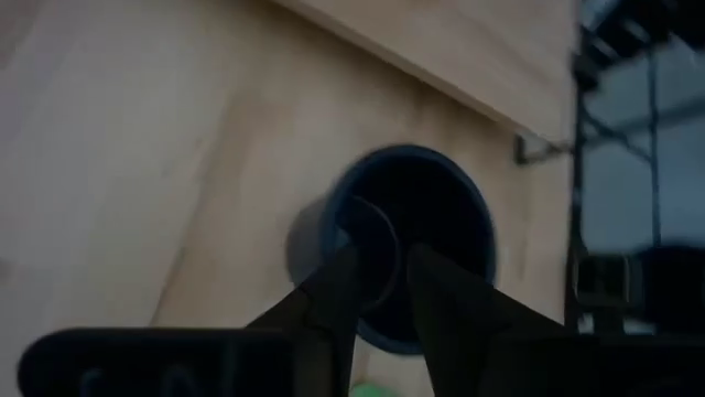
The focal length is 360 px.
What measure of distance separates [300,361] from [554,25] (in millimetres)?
418

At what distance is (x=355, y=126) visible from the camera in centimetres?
27.8

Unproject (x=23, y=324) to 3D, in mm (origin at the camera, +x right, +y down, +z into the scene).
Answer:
(-163, 60, 174)

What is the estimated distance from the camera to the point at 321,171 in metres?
0.258

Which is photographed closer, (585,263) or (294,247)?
(294,247)

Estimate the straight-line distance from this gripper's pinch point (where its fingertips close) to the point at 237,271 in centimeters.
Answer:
14.1

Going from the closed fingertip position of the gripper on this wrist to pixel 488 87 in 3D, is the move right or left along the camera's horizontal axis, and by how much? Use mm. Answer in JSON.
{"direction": "right", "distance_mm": 98}

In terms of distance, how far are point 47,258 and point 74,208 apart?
2.8 cm

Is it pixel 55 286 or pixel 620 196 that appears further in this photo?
pixel 620 196

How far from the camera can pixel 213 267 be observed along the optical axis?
215 millimetres

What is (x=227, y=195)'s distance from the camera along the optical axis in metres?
0.227

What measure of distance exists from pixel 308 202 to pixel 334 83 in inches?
3.83

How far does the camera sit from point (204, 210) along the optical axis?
0.219m

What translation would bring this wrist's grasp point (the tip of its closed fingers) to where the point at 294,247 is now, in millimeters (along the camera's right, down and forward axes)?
(-51, 12, 130)

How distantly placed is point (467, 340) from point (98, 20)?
0.266 meters

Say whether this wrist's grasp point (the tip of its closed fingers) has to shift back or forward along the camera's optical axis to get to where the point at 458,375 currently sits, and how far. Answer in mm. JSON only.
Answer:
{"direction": "back", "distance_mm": 38}

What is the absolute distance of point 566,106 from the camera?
332mm

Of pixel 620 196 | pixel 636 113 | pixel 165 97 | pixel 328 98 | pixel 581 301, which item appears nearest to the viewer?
pixel 165 97

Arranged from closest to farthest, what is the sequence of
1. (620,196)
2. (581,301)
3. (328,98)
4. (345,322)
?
(345,322)
(328,98)
(581,301)
(620,196)

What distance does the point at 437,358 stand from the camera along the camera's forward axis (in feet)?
0.271

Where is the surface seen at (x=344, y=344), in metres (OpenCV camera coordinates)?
(-0.002, 0.028, 0.070)

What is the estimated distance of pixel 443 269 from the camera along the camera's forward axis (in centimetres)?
8.6

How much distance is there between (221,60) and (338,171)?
0.362ft

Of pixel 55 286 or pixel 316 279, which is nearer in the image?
pixel 316 279

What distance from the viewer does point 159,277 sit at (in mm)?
202

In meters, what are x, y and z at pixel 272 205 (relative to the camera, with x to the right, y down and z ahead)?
(-0.055, 0.003, 0.238)
